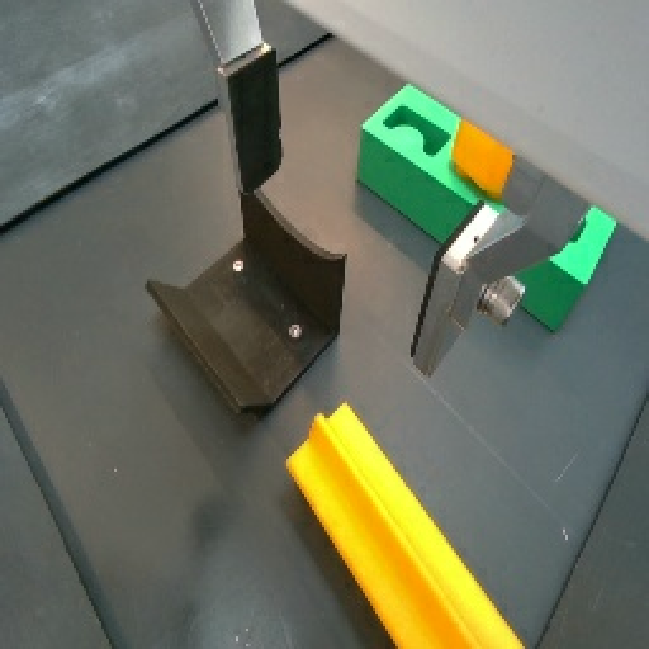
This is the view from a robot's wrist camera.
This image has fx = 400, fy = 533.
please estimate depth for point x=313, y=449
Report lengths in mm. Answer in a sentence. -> The camera is 257 millimeters from point x=313, y=449.
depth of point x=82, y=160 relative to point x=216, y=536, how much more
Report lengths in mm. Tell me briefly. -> 147 millimeters more distance.
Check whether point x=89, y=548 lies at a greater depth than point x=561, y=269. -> No
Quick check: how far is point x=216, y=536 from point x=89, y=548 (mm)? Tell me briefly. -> 83 millimeters
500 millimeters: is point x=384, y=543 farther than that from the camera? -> No
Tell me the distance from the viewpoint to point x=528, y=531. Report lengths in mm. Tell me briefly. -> 273 millimeters.
